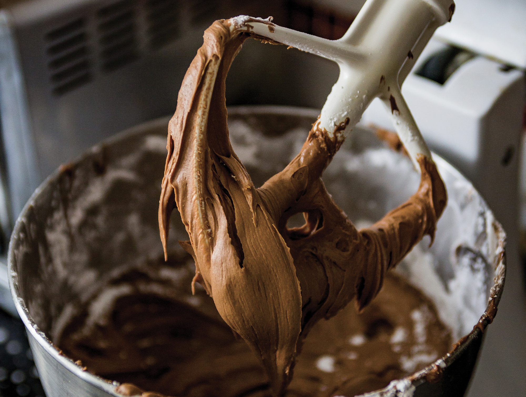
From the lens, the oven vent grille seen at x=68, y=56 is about 21 inches away.
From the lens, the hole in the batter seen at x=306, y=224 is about 17 inches away.
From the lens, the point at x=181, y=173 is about 14 inches away.
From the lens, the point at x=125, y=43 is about 22 inches away.
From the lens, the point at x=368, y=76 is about 15 inches away.
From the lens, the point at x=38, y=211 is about 19 inches away.
